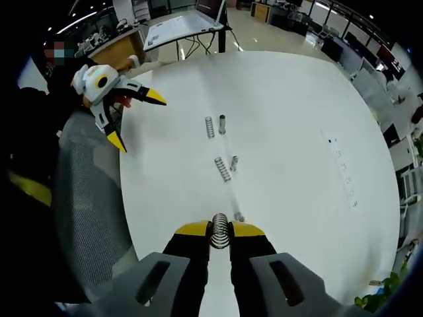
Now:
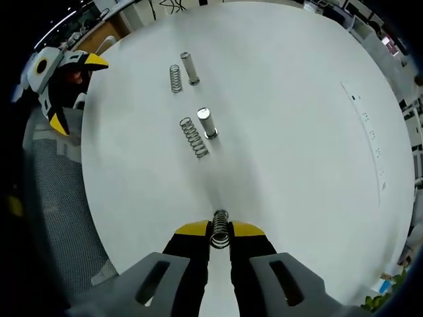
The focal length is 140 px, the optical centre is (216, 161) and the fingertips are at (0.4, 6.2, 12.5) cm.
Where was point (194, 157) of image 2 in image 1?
[222, 182]
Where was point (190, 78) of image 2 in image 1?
[219, 128]
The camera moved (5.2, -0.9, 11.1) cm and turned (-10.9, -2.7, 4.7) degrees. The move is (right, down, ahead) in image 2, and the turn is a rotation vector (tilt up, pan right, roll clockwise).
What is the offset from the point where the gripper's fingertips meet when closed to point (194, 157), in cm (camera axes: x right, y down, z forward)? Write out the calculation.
In image 1: (222, 182)
Lens distortion: small
With the camera's turn undone = (222, 182) rotated by (10.9, 2.7, -4.7) degrees = (229, 154)
Disparity in x = 229 - 194 = 35 px
Pixels from centre = 229 - 216 = 13 px
Depth = (focal length * move right - pixels from centre * move ahead) / disparity = (140 * 5.2 - 13 * 11.1) / 35 = (728 - 144.3) / 35 = 583.7 / 35 = 16.7 cm
Right of the camera = (x - centre x) * depth / focal length = (194 - 216) * 16.7 / 140 = -2.6 cm
Down from the camera = (y - centre y) * depth / focal length = (157 - 161) * 16.7 / 140 = -0.5 cm
Offset = (right, down, depth) - fingertips = (-2.6, -0.5, 16.7) - (0.4, 6.2, 12.5) = (-3.0, -6.7, 4.2) cm
Between the fingers? no
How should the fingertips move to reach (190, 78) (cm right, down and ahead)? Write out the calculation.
In image 1: (219, 128)
Lens distortion: too large to triangulate
Depth by eye: about 17.1 cm
Right of the camera: about -3.8 cm
Down from the camera: about -11.8 cm
Offset = (right, down, depth) - fingertips = (-3.8, -11.8, 17.1) - (0.4, 6.2, 12.5) = (-4.2, -18.0, 4.6) cm
Between the fingers? no
